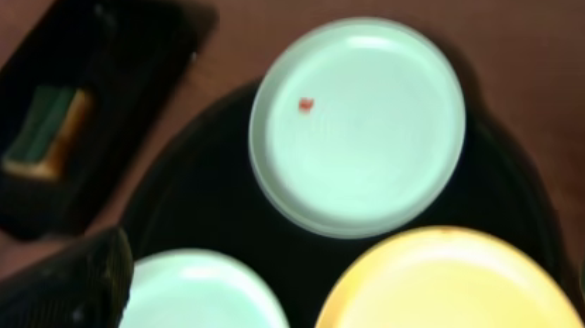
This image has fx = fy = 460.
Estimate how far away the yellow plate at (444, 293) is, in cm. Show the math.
Actual size ≈ 15.7 cm
Edges: (331, 291), (561, 291)
Apparent size = 561 − 331 = 230 px
Depth = focal length × actual size ÷ apparent size = 460 × 15.7 ÷ 230 = 31.4 cm
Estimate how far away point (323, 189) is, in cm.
38.7
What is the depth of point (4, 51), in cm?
56.3
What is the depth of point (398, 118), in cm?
39.4
